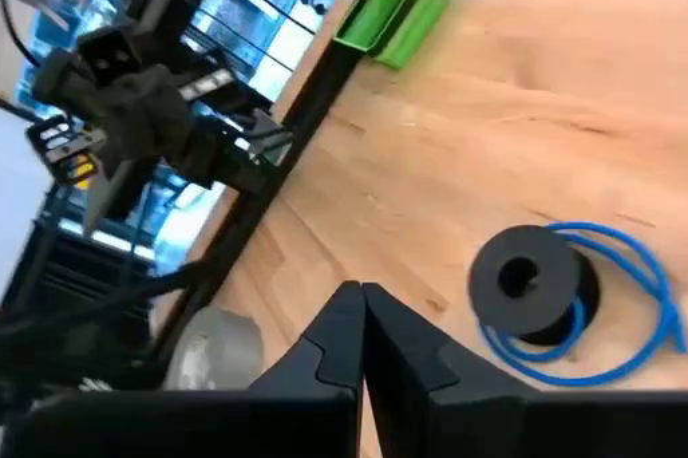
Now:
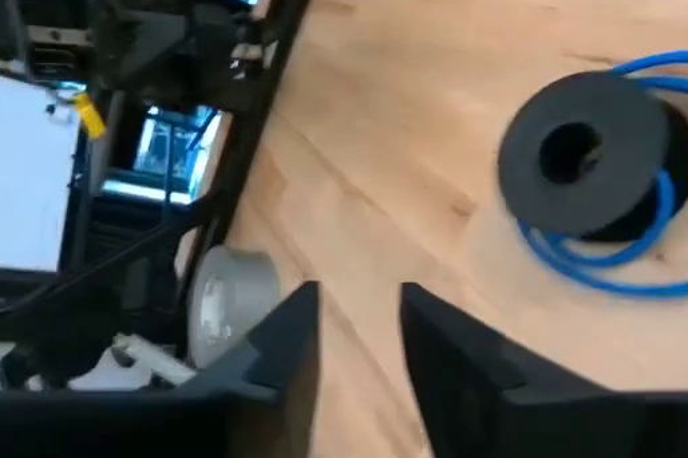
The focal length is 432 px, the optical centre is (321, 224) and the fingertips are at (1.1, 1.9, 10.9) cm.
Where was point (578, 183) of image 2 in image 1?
[523, 299]
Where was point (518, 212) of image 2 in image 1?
[480, 313]
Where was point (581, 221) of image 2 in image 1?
[521, 325]
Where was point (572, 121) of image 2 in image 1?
[522, 255]
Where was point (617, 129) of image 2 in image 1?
[550, 265]
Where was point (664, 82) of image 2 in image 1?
[579, 240]
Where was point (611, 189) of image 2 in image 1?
[543, 306]
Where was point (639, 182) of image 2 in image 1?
[561, 303]
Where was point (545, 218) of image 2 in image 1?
[498, 320]
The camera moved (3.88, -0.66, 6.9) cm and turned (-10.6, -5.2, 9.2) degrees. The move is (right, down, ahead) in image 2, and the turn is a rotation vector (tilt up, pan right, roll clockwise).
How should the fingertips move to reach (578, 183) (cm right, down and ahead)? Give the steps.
In image 1: (523, 299)
Lens distortion: small
Corrected for the turn = (523, 299) rotated by (10.6, 5.2, -9.2) degrees = (575, 183)
Parallax in x = 575 - 578 = -3 px, too small to triangulate
Depth by eye ≈ 17.3 cm
Right of the camera = (x - centre x) × depth / focal length = (578 - 321) × 17.3 / 432 = 10.3 cm
Down from the camera = (y - centre y) × depth / focal length = (183 - 224) × 17.3 / 432 = -1.6 cm
Offset = (right, down, depth) - fingertips = (10.3, -1.6, 17.3) - (1.1, 1.9, 10.9) = (9.2, -3.5, 6.4) cm
Between the fingers? no
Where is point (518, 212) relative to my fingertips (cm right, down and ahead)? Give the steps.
In image 1: (480, 313)
Lens distortion: small, but the point shifts too little to triangulate reliably
Depth by eye ≈ 19.4 cm
Right of the camera = (x - centre x) × depth / focal length = (518 - 321) × 19.4 / 432 = 8.8 cm
Down from the camera = (y - centre y) × depth / focal length = (212 - 224) × 19.4 / 432 = -0.5 cm
Offset = (right, down, depth) - fingertips = (8.8, -0.5, 19.4) - (1.1, 1.9, 10.9) = (7.7, -2.4, 8.5) cm
Between the fingers? no
